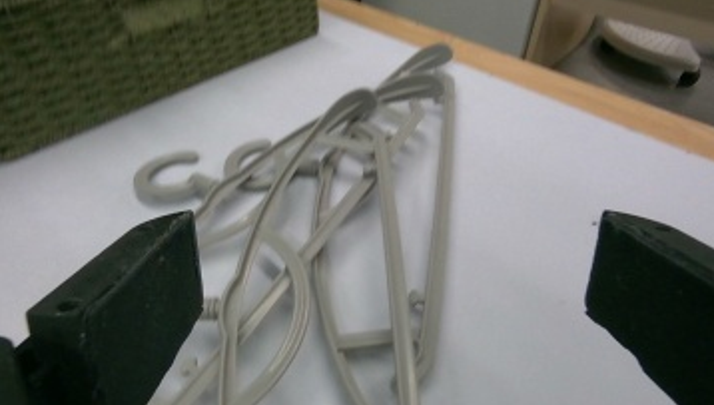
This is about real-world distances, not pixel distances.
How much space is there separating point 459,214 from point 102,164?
0.31 metres

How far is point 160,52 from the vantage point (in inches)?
16.71

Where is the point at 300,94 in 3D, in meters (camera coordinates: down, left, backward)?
(-0.113, 0.060, -0.454)

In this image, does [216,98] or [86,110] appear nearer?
[86,110]

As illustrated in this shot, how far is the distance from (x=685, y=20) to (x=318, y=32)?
3.789 feet

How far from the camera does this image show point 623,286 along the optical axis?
0.279 feet

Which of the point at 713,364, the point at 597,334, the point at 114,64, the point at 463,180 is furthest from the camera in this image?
the point at 114,64

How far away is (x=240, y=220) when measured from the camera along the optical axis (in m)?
0.32

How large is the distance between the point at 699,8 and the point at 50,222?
1487 millimetres

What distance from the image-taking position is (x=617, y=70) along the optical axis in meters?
1.67

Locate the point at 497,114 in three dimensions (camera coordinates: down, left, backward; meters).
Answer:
(-0.086, -0.138, -0.424)

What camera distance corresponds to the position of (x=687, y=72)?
1570mm

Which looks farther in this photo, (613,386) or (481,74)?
(481,74)

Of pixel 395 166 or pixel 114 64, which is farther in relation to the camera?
pixel 114 64

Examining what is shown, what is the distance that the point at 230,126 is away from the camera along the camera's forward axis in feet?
1.36

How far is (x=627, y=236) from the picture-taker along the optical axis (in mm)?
83

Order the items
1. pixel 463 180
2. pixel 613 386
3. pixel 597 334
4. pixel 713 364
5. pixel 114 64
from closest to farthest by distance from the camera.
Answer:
1. pixel 713 364
2. pixel 613 386
3. pixel 597 334
4. pixel 463 180
5. pixel 114 64

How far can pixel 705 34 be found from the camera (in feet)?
3.80

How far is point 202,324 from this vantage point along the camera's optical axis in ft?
0.87

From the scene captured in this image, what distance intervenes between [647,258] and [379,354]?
0.636 ft

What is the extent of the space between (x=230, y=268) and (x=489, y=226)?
7.42 inches

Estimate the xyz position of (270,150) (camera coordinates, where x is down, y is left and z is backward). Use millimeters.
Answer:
(-43, 72, -360)

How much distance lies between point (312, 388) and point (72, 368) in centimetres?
19.7
